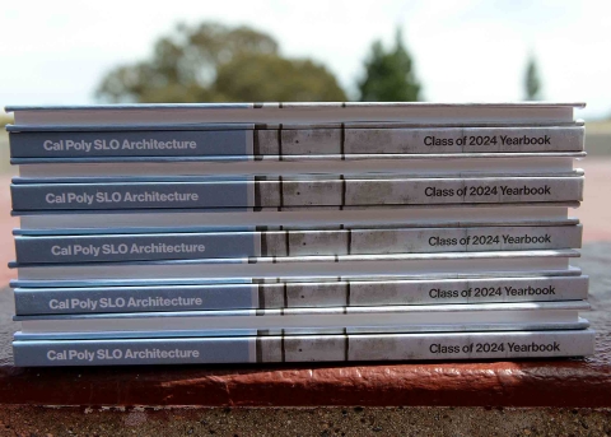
The distance between the lens and the bottom book of stack at column 308, row 335 is 39 centimeters.
The estimated depth of the top book of stack at column 292, row 128 from the camera is 38 centimeters.
Judging from the image, the book spine at column 308, row 351 is about 29 centimeters long.
The span of the bottom book of stack at column 308, row 335 along its longest direction is 28 centimeters.
The longest measurement of the top book of stack at column 292, row 128 is around 28 centimeters.
